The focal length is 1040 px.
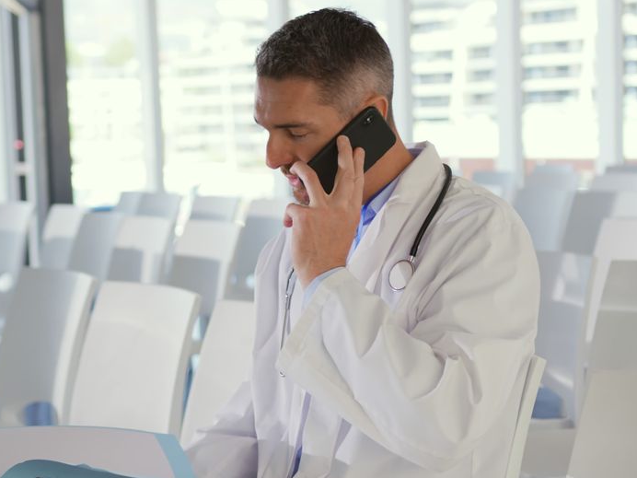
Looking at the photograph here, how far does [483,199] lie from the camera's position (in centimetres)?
156

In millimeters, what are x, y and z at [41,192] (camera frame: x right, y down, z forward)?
(-1978, -329, 7384)

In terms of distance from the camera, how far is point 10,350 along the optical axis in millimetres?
2948

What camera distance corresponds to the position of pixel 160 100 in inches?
352

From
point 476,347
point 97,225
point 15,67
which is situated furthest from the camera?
point 15,67

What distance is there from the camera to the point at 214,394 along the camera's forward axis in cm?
226

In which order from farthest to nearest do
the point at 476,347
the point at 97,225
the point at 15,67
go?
the point at 15,67
the point at 97,225
the point at 476,347

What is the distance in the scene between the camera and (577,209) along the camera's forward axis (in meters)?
5.22

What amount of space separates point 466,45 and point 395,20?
0.79 metres

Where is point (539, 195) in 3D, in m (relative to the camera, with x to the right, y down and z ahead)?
(1.18, -0.23, 5.60)

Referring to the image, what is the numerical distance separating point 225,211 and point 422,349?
13.9 ft

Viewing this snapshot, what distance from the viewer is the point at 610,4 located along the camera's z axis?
10199 millimetres

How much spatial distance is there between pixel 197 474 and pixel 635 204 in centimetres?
364

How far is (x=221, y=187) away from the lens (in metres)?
9.28

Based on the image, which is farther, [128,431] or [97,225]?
[97,225]

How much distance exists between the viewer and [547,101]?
10210 millimetres

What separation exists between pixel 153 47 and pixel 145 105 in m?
0.50

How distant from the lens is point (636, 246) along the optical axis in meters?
3.61

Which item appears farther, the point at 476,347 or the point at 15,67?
the point at 15,67

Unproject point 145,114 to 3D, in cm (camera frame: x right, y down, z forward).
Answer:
(-149, -108, 897)

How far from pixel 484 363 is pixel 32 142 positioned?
670cm

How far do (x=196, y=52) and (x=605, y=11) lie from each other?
4071mm

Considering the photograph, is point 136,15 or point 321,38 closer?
point 321,38
